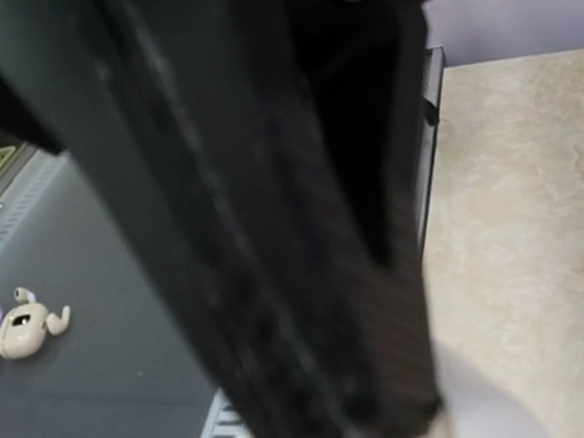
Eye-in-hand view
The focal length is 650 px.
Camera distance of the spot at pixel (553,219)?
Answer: Around 45.7 centimeters.
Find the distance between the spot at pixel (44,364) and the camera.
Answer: 51.5 centimeters or so.
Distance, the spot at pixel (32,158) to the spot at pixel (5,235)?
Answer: ~17.2 centimeters
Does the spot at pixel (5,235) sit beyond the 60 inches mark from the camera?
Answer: nope
